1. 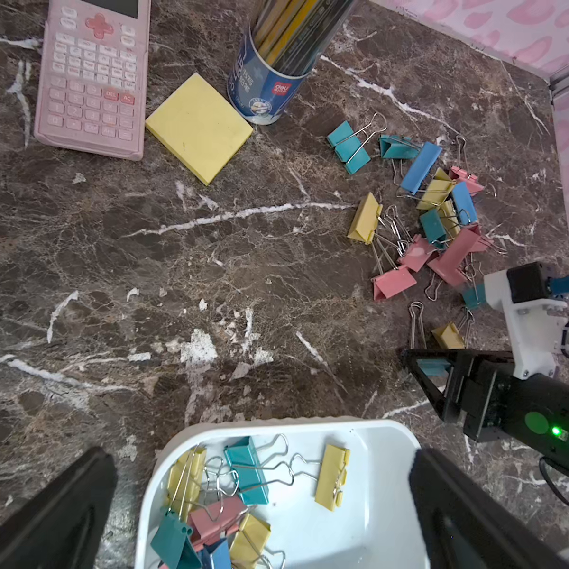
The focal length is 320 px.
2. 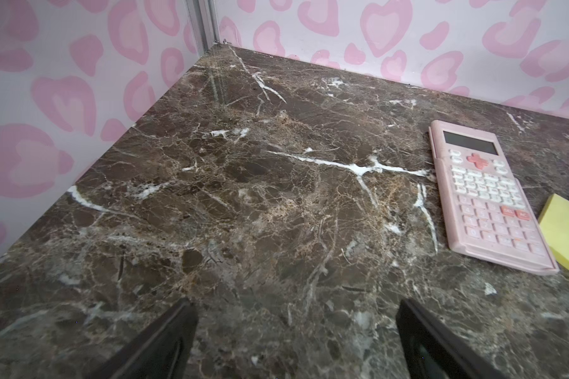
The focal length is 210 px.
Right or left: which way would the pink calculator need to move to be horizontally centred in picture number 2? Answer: Left
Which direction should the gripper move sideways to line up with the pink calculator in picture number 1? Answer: Left
